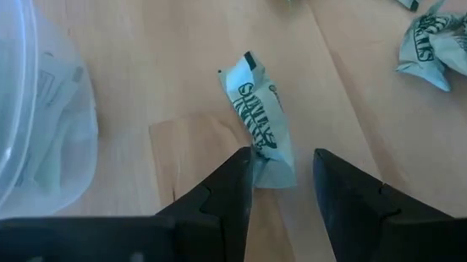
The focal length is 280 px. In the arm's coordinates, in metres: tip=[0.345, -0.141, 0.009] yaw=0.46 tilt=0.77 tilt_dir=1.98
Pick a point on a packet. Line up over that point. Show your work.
Packet: pixel (260, 122)
Spot straight below the gripper: (284, 160)
Offset right in the picture ≈ -0.010 m
Offset up in the picture ≈ 0.012 m
Picture right, in the arm's axes = (cos(yaw), sin(yaw)) = (cos(0.46), sin(0.46)) = (0.896, 0.444)
Picture up, in the arm's axes = (-sin(yaw), cos(yaw)) = (-0.444, 0.896)
Move = offset right · picture right + offset up · picture up = -0.010 · (0.896, 0.444) + 0.012 · (-0.444, 0.896) = (-0.014, 0.006) m
Target = tip + move = (0.345, -0.141) + (-0.014, 0.006) = (0.331, -0.135) m
Length of the move = √((-0.014)² + 0.006²) = 0.015 m
Lined up before the move (within 0.02 m)? 0.015 < 0.02, so yes
